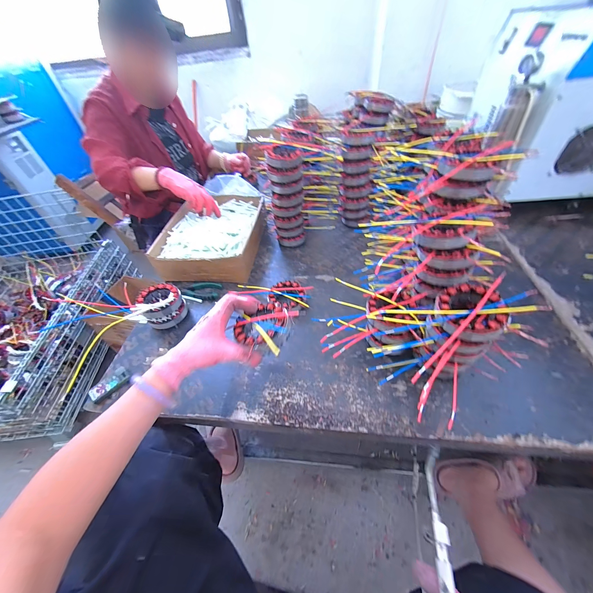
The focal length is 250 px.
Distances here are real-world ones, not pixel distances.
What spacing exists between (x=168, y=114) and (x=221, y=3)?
102.9 centimetres

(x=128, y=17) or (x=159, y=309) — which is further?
(x=128, y=17)

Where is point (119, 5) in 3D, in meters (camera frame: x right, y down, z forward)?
(-0.492, -0.809, 0.693)

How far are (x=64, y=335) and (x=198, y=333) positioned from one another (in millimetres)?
914

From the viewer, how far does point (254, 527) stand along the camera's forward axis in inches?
29.24

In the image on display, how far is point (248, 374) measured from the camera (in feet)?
1.555

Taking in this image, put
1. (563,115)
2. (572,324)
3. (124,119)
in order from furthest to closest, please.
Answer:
(124,119), (563,115), (572,324)

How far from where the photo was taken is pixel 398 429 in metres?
0.391

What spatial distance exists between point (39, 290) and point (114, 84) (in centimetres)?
95.0

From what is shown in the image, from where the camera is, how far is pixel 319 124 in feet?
3.029

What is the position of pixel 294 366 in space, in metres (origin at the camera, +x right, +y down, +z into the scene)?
(-0.003, 0.135, 0.481)

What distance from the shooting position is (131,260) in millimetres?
1293

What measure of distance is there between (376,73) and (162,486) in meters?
1.737

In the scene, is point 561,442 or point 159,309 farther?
point 159,309

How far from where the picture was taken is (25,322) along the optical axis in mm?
1004

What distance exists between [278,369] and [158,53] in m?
1.078

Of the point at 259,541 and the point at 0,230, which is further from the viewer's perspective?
the point at 0,230

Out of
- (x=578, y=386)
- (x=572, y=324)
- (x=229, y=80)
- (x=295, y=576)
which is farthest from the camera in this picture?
(x=229, y=80)

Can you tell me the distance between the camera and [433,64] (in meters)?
1.203

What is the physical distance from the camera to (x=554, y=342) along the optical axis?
1.517 feet

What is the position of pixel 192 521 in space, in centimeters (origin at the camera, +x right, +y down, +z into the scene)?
(-14.7, 31.7, 35.1)

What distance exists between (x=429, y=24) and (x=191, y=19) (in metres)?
1.214

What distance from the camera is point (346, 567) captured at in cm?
67.0
